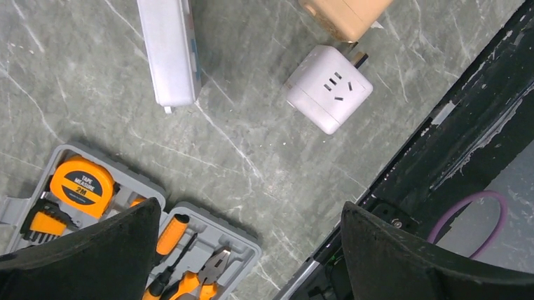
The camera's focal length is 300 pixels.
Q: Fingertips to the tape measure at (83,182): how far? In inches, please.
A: 9.5 in
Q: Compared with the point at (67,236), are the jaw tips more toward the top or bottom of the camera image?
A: top
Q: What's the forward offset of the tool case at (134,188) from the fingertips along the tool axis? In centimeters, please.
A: 10.6 cm
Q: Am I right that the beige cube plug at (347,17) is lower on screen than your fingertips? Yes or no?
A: no
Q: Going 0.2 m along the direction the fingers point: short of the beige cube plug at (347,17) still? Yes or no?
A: no
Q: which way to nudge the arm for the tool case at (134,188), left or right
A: left
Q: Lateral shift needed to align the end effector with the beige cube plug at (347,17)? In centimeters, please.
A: right: 7.1 cm
